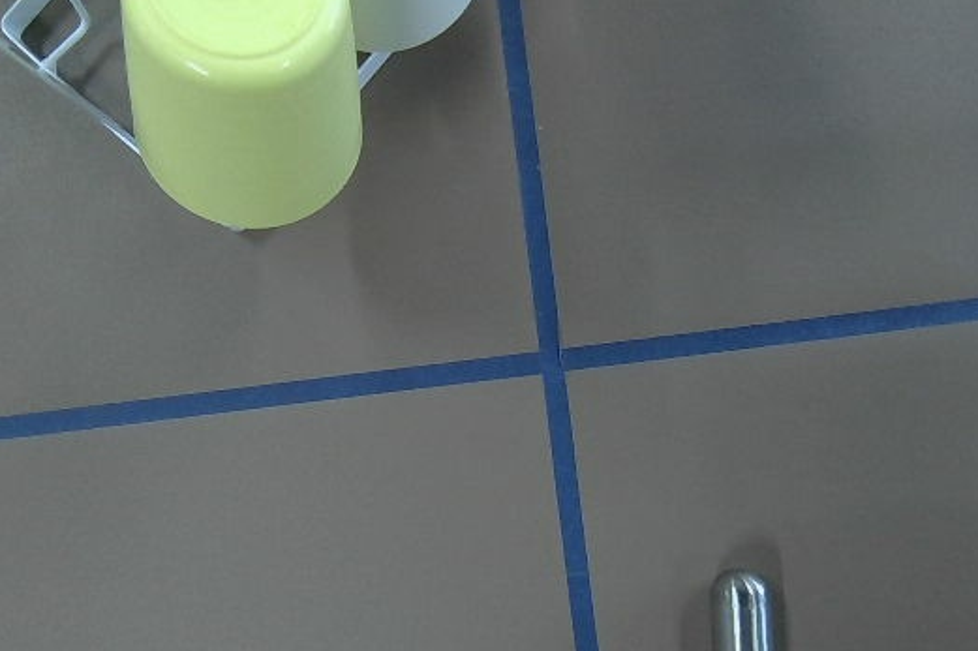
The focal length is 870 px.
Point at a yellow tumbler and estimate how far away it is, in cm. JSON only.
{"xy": [239, 34], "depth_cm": 22.2}
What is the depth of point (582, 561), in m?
0.377
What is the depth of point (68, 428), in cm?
37.8
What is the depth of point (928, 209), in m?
0.374
